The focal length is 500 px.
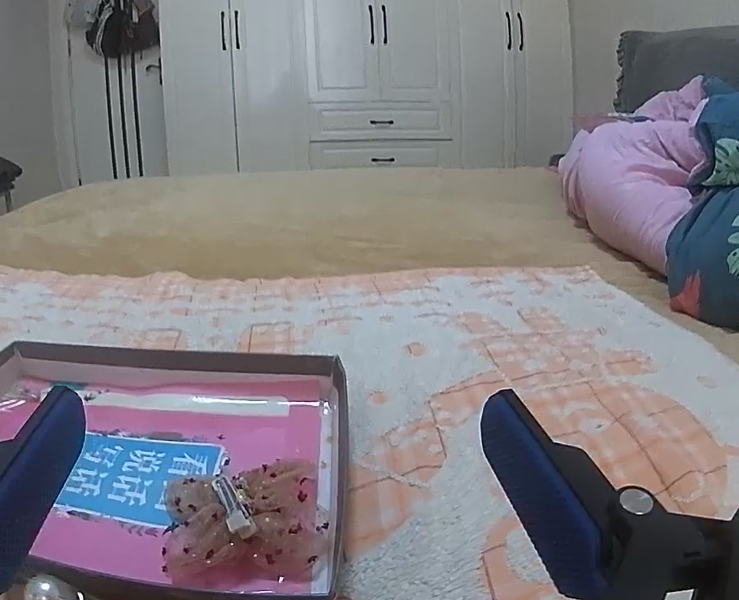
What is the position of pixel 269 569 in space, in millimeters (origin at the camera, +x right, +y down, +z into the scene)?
(-46, 143, 232)

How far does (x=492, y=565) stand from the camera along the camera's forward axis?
9.53 inches

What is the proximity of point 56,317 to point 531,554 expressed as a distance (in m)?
0.540

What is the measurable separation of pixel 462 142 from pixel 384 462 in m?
2.606

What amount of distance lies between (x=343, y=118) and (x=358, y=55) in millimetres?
362

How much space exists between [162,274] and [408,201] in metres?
0.695

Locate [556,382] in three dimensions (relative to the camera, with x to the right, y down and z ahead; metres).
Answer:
(0.166, 0.073, 0.415)

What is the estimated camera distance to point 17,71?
225.5 centimetres

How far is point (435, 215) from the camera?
1057 millimetres

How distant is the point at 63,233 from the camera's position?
88.8cm

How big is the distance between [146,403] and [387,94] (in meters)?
2.497

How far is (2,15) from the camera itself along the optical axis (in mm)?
1962

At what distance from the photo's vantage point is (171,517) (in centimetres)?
26.2

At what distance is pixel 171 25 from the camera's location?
88.87 inches

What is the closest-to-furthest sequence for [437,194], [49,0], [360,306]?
[360,306], [437,194], [49,0]

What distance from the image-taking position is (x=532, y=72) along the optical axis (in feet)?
8.438

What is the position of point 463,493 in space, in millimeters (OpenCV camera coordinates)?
(63, 122, 298)

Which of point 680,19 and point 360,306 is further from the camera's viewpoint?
point 680,19

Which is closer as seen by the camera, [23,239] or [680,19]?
[23,239]

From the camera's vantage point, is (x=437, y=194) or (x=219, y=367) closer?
(x=219, y=367)

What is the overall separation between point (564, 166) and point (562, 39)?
1.762 metres

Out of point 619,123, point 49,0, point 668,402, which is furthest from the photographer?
point 49,0

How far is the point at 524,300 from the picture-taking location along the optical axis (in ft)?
1.975
